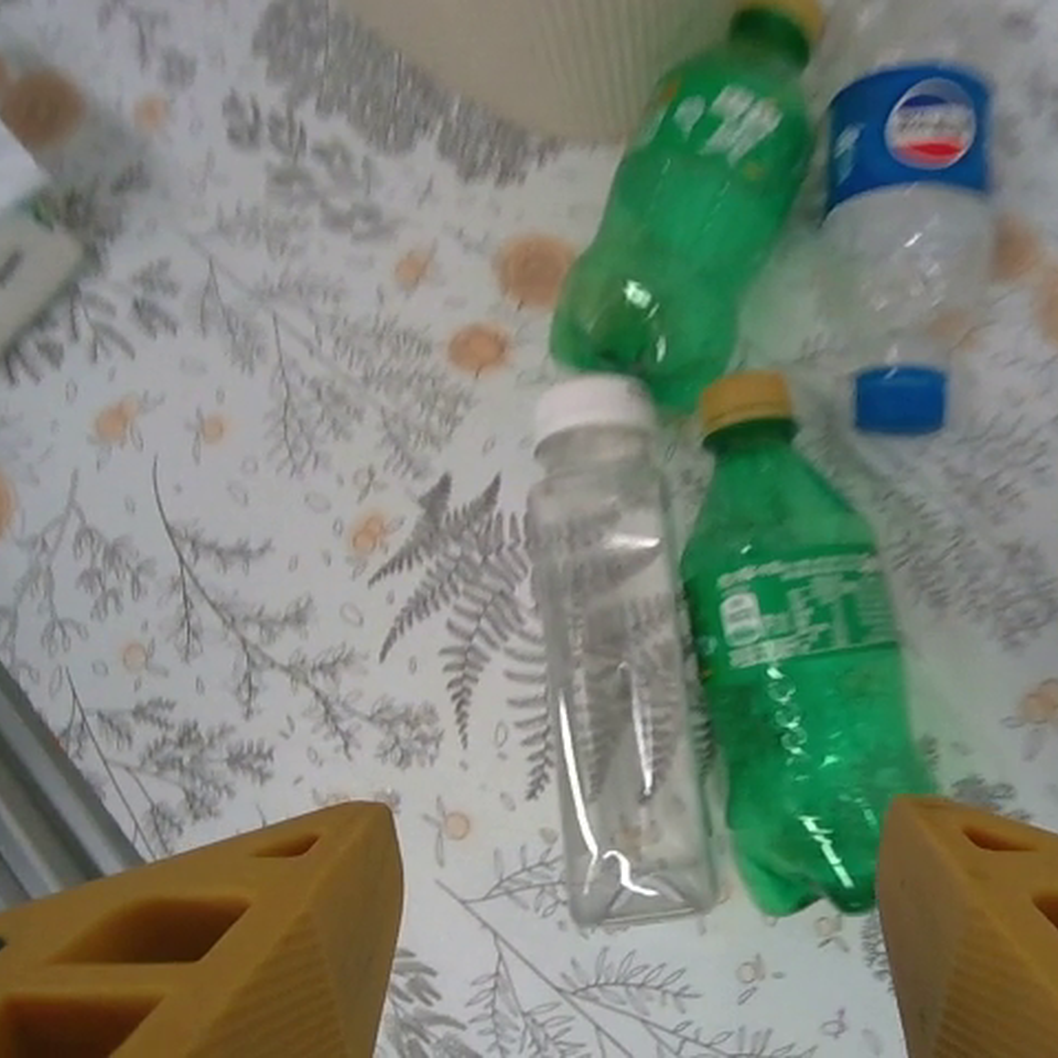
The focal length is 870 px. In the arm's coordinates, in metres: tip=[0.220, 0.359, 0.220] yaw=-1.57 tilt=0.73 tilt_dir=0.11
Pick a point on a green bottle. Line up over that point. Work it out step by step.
Green bottle: at (799, 686)
Going straight down, the gripper lands at: (694, 793)
Gap right in the image ≈ 0.029 m
Gap up in the image ≈ 0.027 m
Image right, in the arm's axes = (cos(yaw), sin(yaw)) = (cos(-1.57), sin(-1.57)) = (0.001, -1.000)
Image up, in the arm's axes = (-sin(yaw), cos(yaw)) = (1.000, 0.001)
Move = gap right * image right + gap up * image up = 0.029 * (0.001, -1.000) + 0.027 * (1.000, 0.001) = (0.027, -0.029) m
New position = tip + move = (0.220, 0.359) + (0.027, -0.029) = (0.247, 0.330) m
Distance to move = sqrt(0.027^2 + (-0.029)^2) = 0.040 m
Lined up before the move (within 0.02 m)? 0.040 >= 0.02, so no
